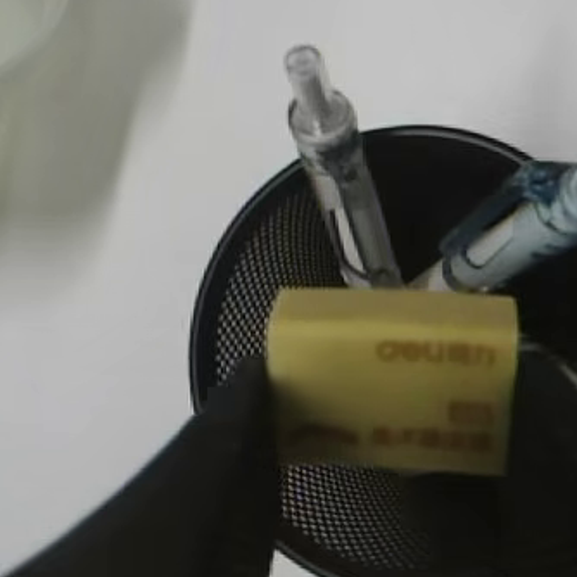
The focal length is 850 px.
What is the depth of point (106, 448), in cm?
25.7
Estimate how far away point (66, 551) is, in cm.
7.4
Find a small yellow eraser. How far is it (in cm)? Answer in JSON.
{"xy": [387, 379], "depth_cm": 10.6}
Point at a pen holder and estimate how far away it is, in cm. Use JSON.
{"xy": [384, 534], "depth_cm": 15.7}
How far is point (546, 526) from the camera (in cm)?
9.8
